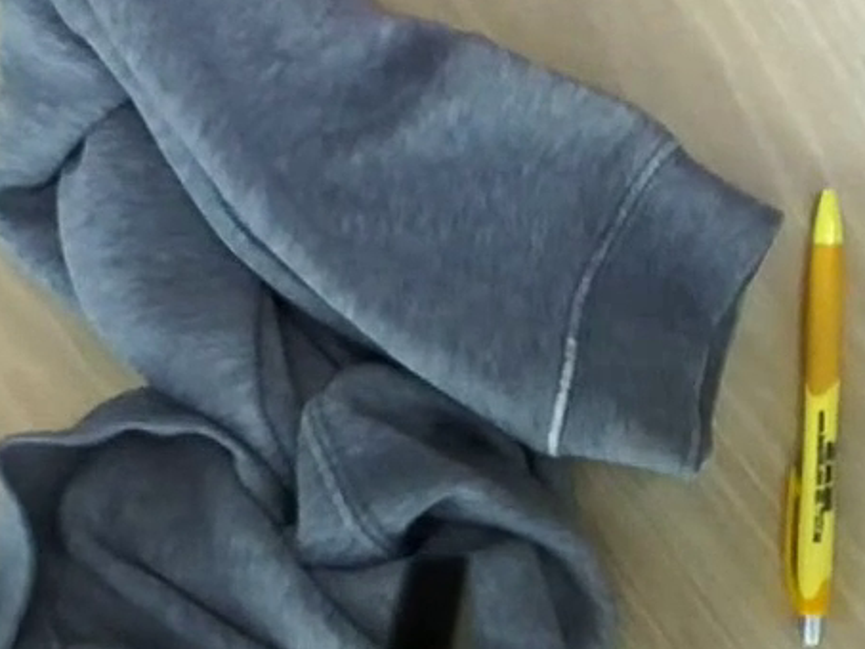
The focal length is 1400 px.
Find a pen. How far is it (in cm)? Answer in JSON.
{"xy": [822, 291], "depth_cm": 41.6}
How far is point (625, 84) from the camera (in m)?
0.42
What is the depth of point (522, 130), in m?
0.41
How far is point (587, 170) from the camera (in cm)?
41.5
